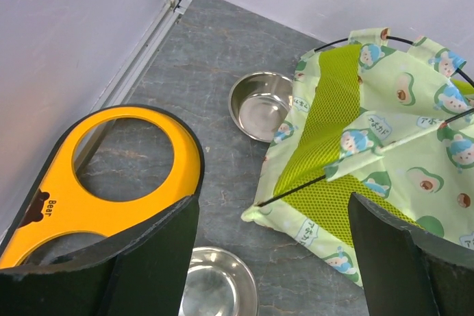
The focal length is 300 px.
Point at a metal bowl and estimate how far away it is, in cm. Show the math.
Pixel: (261, 92)
Endpoints: (243, 131), (274, 73)
Size in pixels = √((274 - 243)² + (131 - 73)²) = 66 px
Actual size ≈ 12.1 cm
Depth = focal length × actual size / size in pixels = 300 × 12.1 / 66 = 55.0 cm
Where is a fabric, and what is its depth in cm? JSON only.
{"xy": [364, 134], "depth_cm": 34.9}
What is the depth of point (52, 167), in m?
0.378
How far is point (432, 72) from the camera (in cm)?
34.2
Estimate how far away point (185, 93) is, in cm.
51.1
